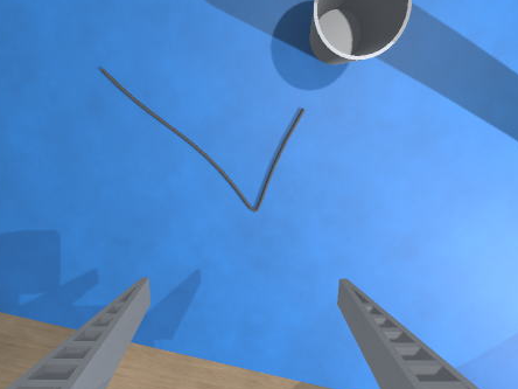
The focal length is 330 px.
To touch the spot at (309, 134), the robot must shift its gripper 0.075m right, 0.070m up and 0.245m forward.
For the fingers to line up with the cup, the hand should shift 0.118m right.
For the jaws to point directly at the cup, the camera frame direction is up.
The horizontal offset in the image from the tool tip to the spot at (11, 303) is 0.314m left.
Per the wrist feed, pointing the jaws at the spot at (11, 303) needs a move down.
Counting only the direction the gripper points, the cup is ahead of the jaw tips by 0.240m.
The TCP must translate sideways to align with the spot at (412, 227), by 0.206m right.
